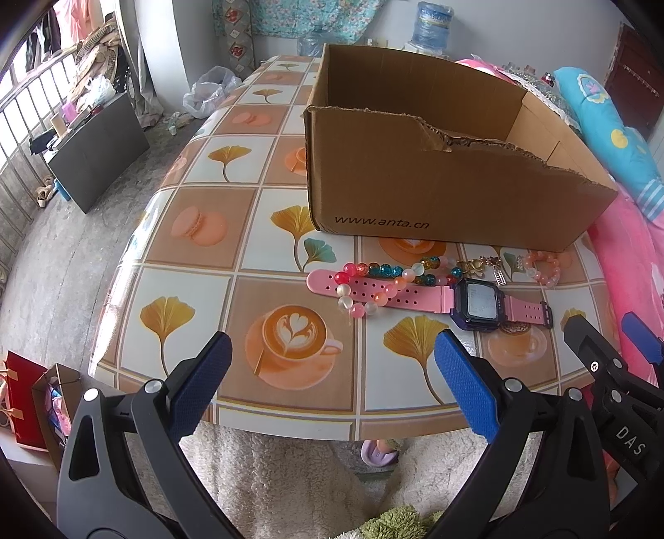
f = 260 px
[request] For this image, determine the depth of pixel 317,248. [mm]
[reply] 205 mm
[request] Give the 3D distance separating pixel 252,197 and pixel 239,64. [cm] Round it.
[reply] 176 cm
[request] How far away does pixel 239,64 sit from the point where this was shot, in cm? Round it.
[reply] 126 cm
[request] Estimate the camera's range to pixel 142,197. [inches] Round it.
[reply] 34 in
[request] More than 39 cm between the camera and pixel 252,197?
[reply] no
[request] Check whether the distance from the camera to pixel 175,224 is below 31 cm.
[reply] yes
